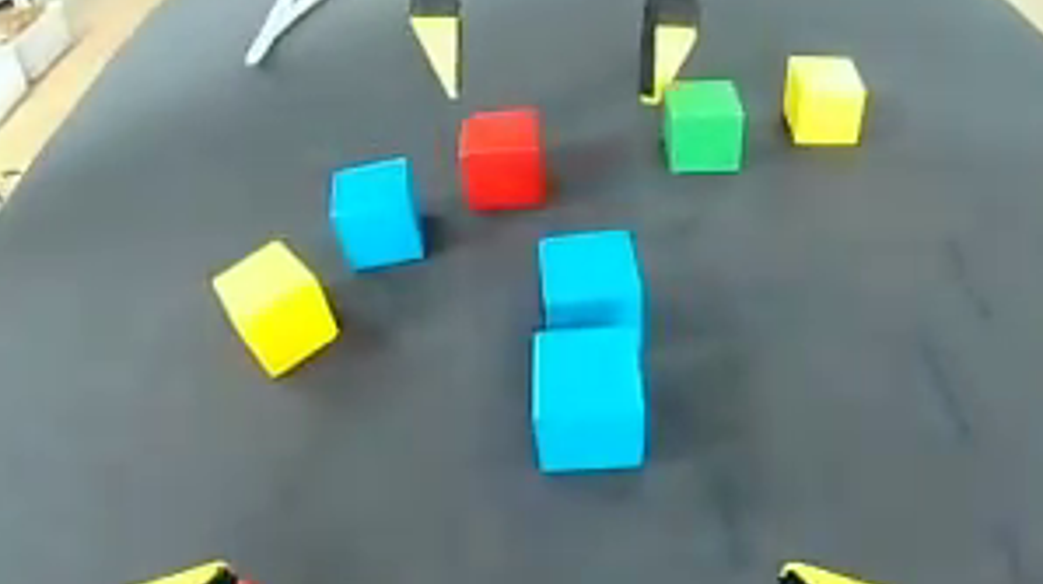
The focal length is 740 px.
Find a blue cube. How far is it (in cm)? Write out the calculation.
Location: (593, 414)
Opposite edges: (589, 330), (589, 470)
Size in the image = 470 - 330 = 140 px
Real size: about 4.0 cm
Distance = focal length * real size / size in the image = 740 * 4.0 / 140 = 21.1 cm
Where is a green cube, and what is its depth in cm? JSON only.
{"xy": [701, 106], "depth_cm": 28.9}
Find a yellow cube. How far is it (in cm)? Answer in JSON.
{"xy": [274, 298], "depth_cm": 23.8}
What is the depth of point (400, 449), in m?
0.23
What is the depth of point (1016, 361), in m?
0.22
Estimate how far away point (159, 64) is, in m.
0.47
